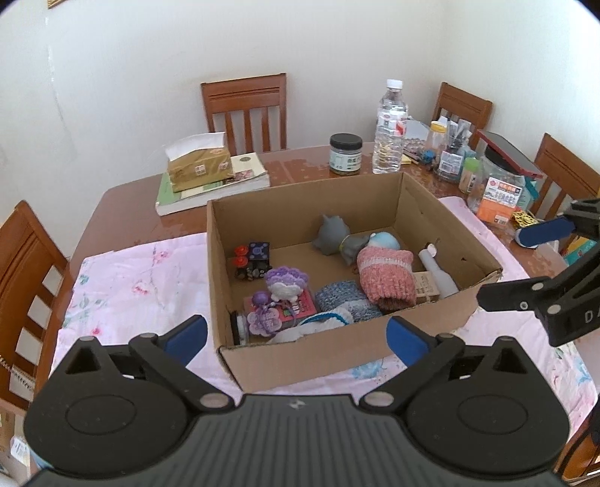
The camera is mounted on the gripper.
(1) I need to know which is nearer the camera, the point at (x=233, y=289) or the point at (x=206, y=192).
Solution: the point at (x=233, y=289)
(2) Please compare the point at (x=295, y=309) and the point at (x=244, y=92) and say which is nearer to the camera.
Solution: the point at (x=295, y=309)
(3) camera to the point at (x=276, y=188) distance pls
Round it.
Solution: around 0.35 metres
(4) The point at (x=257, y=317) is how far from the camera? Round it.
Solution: around 0.31 metres
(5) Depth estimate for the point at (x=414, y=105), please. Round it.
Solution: around 1.34 metres
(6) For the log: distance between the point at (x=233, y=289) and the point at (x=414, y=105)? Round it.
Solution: around 1.52 metres
